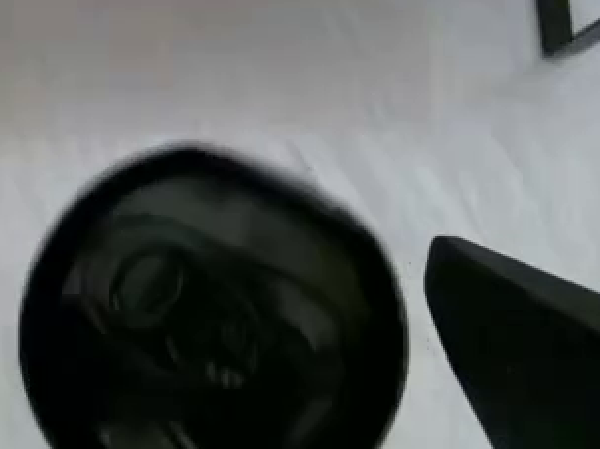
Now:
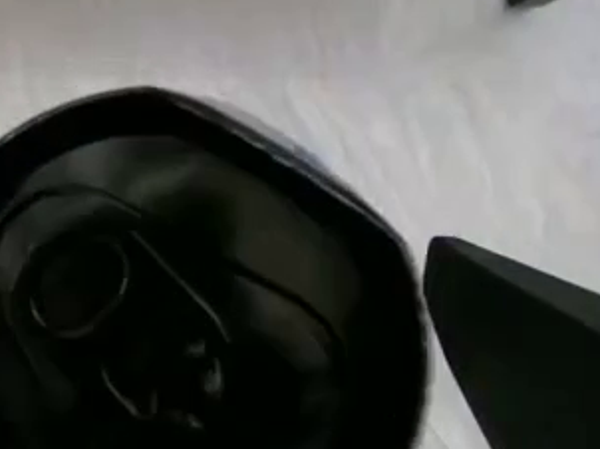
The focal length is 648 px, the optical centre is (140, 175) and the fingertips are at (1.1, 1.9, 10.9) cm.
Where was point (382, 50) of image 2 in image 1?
[433, 104]
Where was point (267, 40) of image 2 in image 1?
[328, 98]
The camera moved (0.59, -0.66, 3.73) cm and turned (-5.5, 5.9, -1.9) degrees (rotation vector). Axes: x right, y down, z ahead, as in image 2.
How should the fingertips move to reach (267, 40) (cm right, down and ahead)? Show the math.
Same point in image 1: (328, 98)
Lens distortion: small
Without the rotation = (328, 98) rotated by (5.5, -5.9, 1.9) degrees = (263, 42)
Disparity in x = 263 - 267 = -4 px, too small to triangulate
Estimated depth: about 22.7 cm
Right of the camera = (x - centre x) * depth / focal length = (267 - 140) * 22.7 / 648 = 4.4 cm
Down from the camera = (y - centre y) * depth / focal length = (40 - 175) * 22.7 / 648 = -4.7 cm
Offset = (right, down, depth) - fingertips = (4.4, -4.7, 22.7) - (1.1, 1.9, 10.9) = (3.3, -6.6, 11.8) cm
Would closing now pinch that exact spot? no
